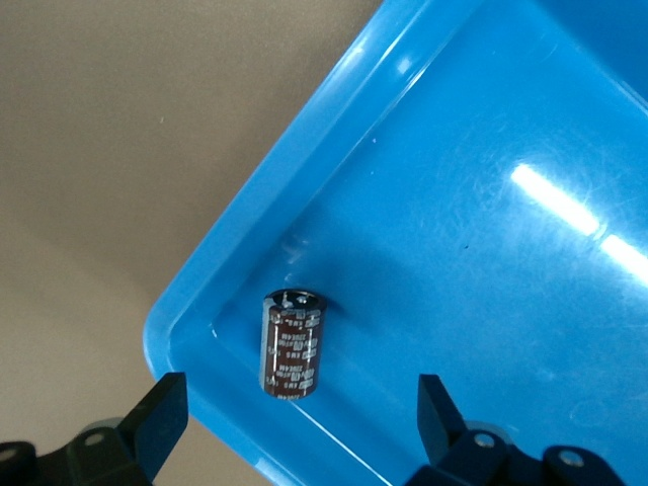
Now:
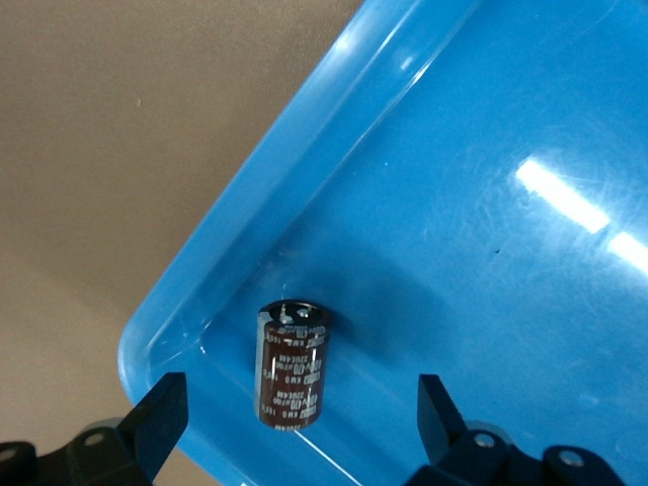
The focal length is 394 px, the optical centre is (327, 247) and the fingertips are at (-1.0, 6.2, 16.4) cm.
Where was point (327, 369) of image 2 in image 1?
[322, 346]
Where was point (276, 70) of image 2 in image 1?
[280, 93]
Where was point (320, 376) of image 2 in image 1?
[316, 352]
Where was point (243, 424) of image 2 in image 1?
[249, 395]
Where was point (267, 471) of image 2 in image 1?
[270, 436]
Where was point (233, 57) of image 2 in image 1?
[243, 82]
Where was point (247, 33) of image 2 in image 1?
[255, 63]
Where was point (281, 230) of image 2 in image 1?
[285, 227]
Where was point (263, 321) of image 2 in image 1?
[268, 305]
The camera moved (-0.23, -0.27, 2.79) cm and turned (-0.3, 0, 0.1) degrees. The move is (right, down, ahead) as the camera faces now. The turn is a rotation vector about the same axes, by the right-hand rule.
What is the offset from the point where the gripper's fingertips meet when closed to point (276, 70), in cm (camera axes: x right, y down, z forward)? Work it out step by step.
Same point in image 1: (280, 93)
Lens distortion: small
With the camera's turn undone = (280, 93) rotated by (0.3, 0, -0.1) degrees = (280, 91)
Shift in y = 91 − 70 = 21 px
Pixels from centre = 91 − 247 = -156 px
Depth = (focal length × move down − pixels from centre × move ahead) ÷ shift = (394 × (-0.27) − (-156) × 2.79) ÷ 21 = (-106.38 − (-435.24)) ÷ 21 = 328.86 ÷ 21 = 15.7 cm
Right of the camera = (x − centre x) × depth ÷ focal length = (276 − 327) × 15.7 ÷ 394 = -2.0 cm
Down from the camera = (y − centre y) × depth ÷ focal length = (70 − 247) × 15.7 ÷ 394 = -7.1 cm
Offset = (right, down, depth) − fingertips = (-2.0, -7.1, 15.7) − (-1.0, 6.2, 16.4) = (-1.0, -13.3, -0.7) cm
If I closed now, would that point be between the fingertips? no
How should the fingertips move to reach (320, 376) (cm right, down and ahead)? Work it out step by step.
Same point in image 1: (316, 352)
Lens distortion: small
With the camera's turn undone = (316, 352) rotated by (0.3, 0, -0.1) degrees = (316, 350)
Shift in y = 350 − 376 = -26 px
Pixels from centre = 350 − 247 = 103 px
Depth = (focal length × move down − pixels from centre × move ahead) ÷ shift = (394 × (-0.27) − 103 × 2.79) ÷ (-26) = (-106.38 − 287.37) ÷ (-26) = -393.75 ÷ (-26) = 15.1 cm
Right of the camera = (x − centre x) × depth ÷ focal length = (320 − 327) × 15.1 ÷ 394 = -0.3 cm
Down from the camera = (y − centre y) × depth ÷ focal length = (376 − 247) × 15.1 ÷ 394 = 4.9 cm
Offset = (right, down, depth) − fingertips = (-0.3, 4.9, 15.1) − (-1.0, 6.2, 16.4) = (0.7, -1.3, -1.3) cm
If I closed now, would that point be between the fingertips? maybe
